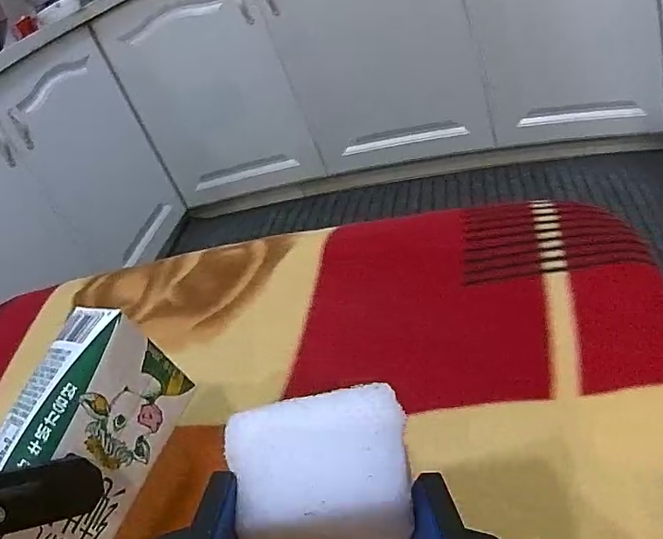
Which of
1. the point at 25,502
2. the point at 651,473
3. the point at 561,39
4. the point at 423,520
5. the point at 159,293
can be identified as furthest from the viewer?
the point at 561,39

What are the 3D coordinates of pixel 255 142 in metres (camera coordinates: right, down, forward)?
(-0.207, -0.356, 1.465)

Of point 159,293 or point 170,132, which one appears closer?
point 159,293

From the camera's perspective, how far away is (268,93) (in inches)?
53.37

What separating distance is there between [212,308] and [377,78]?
3.594ft

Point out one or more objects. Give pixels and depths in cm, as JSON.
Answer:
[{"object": "dark ribbed floor mat", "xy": [442, 187], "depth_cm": 136.9}, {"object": "carton", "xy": [84, 440], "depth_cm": 15.4}, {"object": "white foam block", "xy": [320, 484], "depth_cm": 10.4}]

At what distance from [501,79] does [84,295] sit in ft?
3.710

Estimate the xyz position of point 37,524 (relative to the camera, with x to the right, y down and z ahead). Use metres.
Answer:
(-0.086, 0.071, 0.127)

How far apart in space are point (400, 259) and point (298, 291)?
6.2 cm

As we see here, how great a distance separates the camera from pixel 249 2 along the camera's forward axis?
119.5 centimetres

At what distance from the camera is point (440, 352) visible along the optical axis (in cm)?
24.3

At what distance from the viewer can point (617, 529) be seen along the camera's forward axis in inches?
5.93

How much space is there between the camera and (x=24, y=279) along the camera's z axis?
3.250ft

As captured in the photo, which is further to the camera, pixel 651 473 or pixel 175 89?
pixel 175 89

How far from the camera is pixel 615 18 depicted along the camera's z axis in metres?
1.045

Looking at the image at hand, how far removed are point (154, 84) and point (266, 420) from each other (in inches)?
57.24

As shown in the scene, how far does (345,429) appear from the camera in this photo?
10.9 centimetres

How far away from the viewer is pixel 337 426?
0.110 meters
